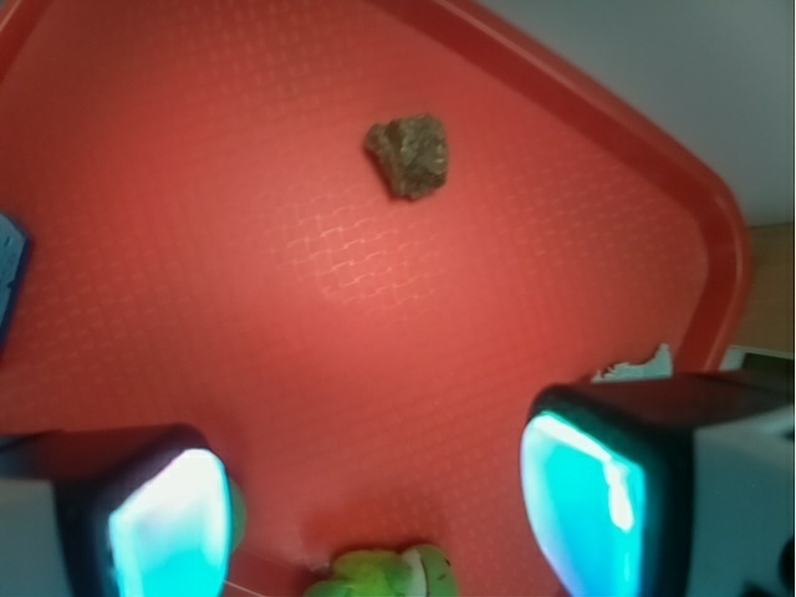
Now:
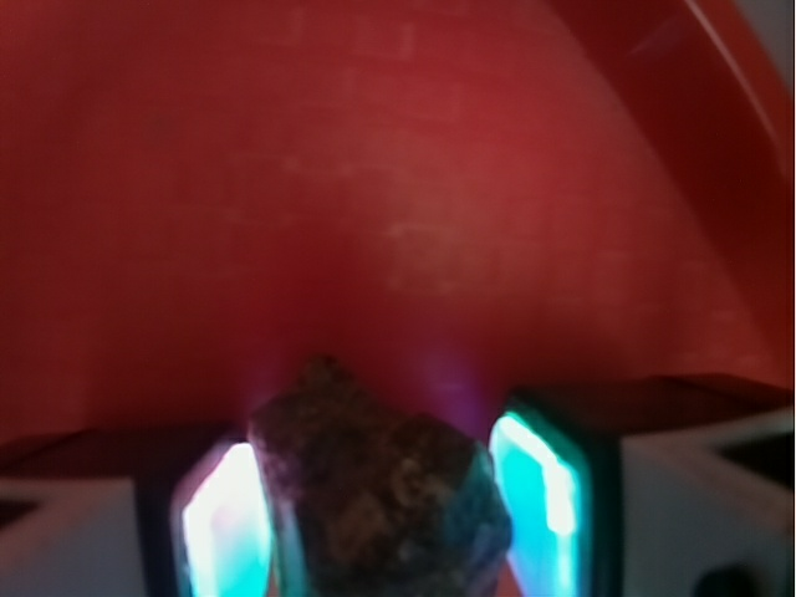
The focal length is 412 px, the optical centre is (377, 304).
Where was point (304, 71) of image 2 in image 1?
[319, 63]
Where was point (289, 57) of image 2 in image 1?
[313, 60]
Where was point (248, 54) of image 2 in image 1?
[301, 64]
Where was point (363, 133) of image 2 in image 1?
[343, 75]
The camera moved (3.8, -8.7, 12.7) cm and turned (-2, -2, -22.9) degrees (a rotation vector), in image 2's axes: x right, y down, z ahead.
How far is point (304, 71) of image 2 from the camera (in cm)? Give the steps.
In image 1: (319, 63)
Lens distortion: small
Corrected for the turn = (319, 63) rotated by (2, 2, 22.9) degrees = (435, 43)
Shift in x = 435 - 304 = 131 px
Pixels from centre = 435 - 377 = 58 px
Depth = (focal length * move right - pixels from centre * move ahead) / shift = (412 * 3.8 - 58 * 12.7) / 131 = (1565.6 - 736.6) / 131 = 829 / 131 = 6.3 cm
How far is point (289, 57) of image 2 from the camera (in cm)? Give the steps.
In image 1: (313, 60)
Lens distortion: small
Corrected for the turn = (313, 60) rotated by (2, 2, 22.9) degrees = (431, 38)
Shift in x = 431 - 289 = 142 px
Pixels from centre = 431 - 377 = 54 px
Depth = (focal length * move right - pixels from centre * move ahead) / shift = (412 * 3.8 - 54 * 12.7) / 142 = (1565.6 - 685.8) / 142 = 879.8 / 142 = 6.2 cm
